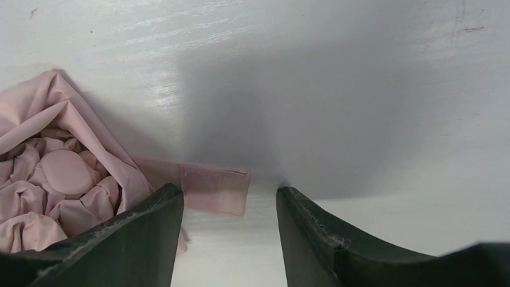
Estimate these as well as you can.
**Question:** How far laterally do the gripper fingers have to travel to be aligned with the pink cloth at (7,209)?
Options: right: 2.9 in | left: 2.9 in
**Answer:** left: 2.9 in

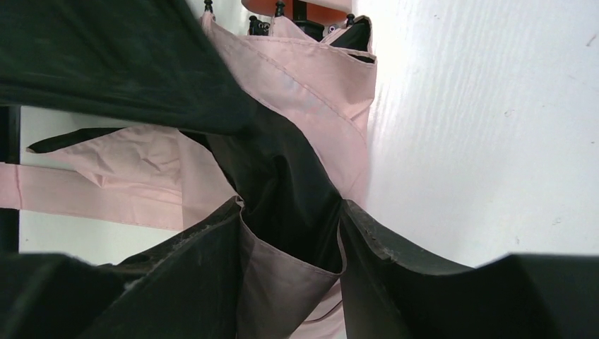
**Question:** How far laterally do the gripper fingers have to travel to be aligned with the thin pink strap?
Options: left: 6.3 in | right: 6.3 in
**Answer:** left: 6.3 in

